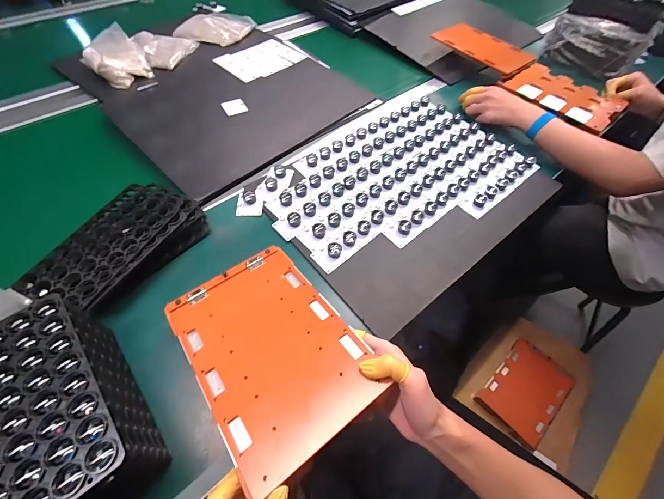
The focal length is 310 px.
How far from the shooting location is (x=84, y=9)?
99.1cm

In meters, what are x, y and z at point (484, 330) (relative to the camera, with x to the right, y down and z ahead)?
(0.489, 0.259, 0.988)

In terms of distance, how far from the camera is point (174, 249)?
0.469m

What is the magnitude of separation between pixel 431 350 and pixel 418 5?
3.457 ft

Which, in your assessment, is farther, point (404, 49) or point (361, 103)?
point (404, 49)

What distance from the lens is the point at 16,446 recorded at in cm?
25.1

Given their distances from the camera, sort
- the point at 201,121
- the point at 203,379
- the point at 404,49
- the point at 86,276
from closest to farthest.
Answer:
the point at 203,379
the point at 86,276
the point at 201,121
the point at 404,49

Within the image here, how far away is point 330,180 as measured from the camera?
569 mm

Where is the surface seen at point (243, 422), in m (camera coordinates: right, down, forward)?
(-0.085, 0.166, 0.296)

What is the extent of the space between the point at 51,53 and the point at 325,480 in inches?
55.00

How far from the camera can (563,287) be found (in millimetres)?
882

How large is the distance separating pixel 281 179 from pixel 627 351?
3.907 ft

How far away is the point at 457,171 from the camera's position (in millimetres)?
594

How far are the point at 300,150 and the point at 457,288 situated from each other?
711 mm

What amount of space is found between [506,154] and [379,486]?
627 millimetres

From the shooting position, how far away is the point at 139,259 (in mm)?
417

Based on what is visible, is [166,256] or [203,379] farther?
[166,256]

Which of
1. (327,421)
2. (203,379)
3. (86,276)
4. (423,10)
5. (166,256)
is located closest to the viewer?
(327,421)

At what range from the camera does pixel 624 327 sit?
3.060 feet

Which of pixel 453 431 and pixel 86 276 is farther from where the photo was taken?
pixel 86 276

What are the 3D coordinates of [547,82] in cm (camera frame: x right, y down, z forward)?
(53.0, -40.9, 75.7)

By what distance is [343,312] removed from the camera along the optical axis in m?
0.438

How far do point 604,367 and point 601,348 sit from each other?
0.090 metres
